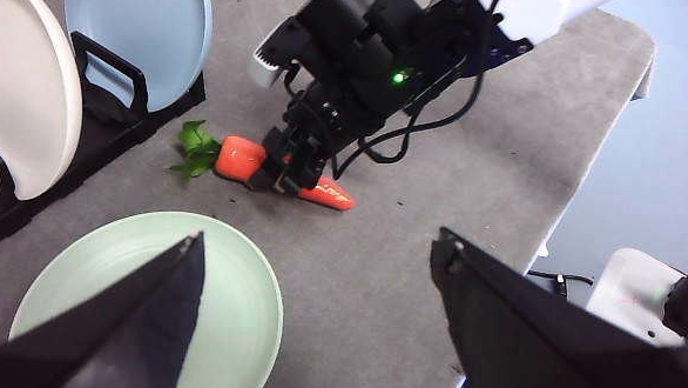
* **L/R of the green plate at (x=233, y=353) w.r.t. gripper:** left
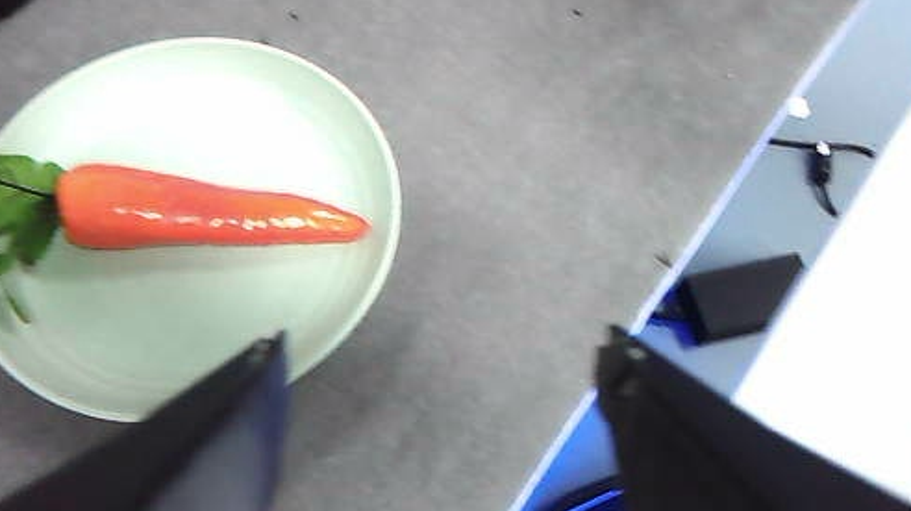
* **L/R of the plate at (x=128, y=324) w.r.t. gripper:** left
